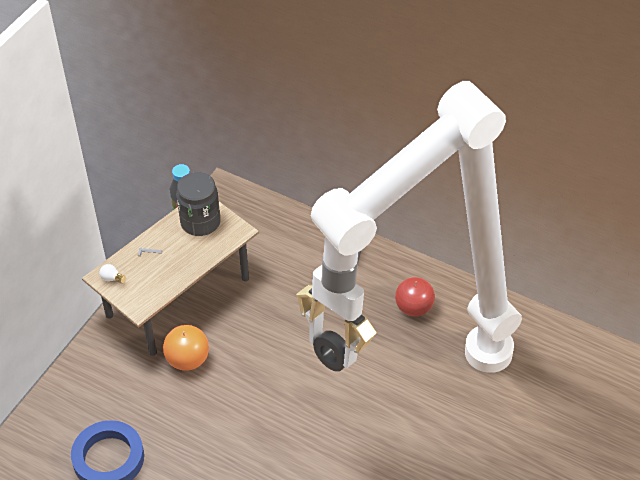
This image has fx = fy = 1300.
Tell me how far into the scene the bulb seen at 111,274 sits, measured from the camera. Measure in m. Answer in JSON.

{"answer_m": 2.15}

Give me the depth of the jar seen at 198,204. Measure in m. Answer in JSON.

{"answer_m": 2.16}

Which is at less depth: the point at 477,339 or the point at 456,254? Answer in JSON.

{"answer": "point at 477,339"}

